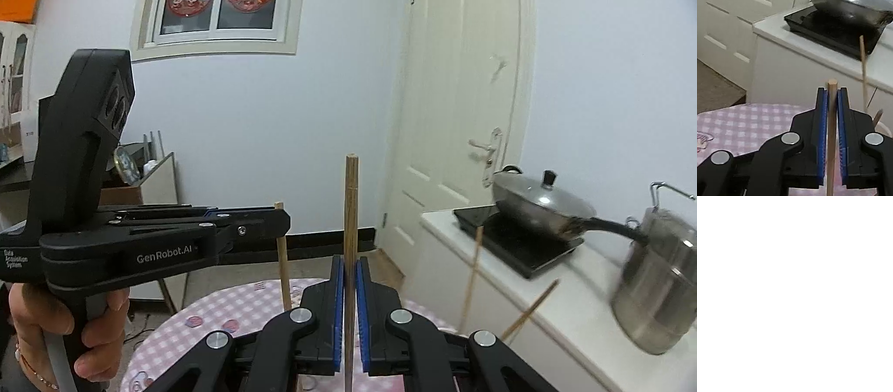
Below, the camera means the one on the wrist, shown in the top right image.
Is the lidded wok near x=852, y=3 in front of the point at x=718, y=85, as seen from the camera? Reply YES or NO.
YES
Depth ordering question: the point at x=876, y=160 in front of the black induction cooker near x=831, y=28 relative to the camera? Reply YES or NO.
YES
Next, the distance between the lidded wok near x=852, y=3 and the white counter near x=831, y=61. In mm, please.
176
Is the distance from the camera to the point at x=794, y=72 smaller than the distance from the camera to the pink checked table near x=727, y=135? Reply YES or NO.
NO
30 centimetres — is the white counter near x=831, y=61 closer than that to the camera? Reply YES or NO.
NO
